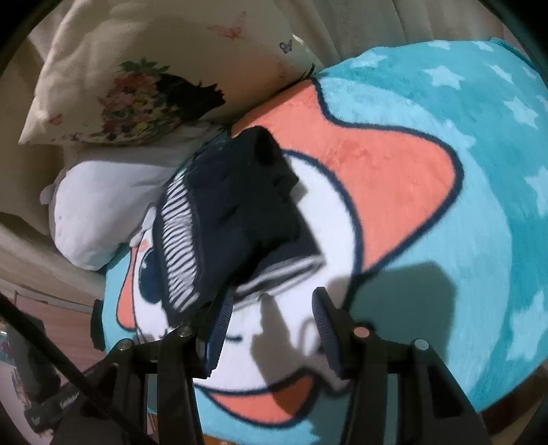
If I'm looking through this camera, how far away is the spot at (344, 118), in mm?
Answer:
Somewhere near 177 mm.
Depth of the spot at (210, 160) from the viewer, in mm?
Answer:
I'd estimate 177 mm.
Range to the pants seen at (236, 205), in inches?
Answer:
The depth is 5.9 in.
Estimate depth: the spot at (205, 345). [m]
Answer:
Close to 0.069 m.
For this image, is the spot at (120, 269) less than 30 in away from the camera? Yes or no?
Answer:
Yes
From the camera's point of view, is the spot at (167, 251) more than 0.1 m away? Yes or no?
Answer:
Yes
